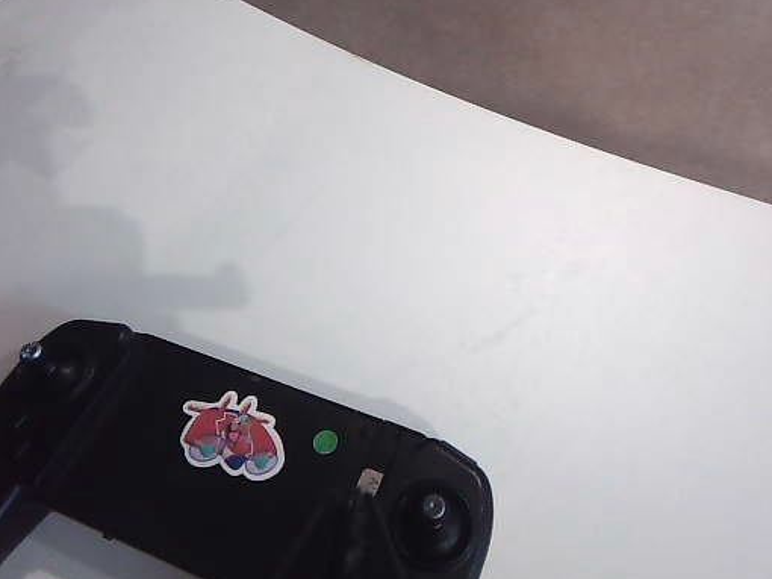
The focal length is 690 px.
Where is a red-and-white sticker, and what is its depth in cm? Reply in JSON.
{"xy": [230, 437], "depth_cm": 28.9}
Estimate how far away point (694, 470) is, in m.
0.293
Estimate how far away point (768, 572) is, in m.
0.273
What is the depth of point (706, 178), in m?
1.101
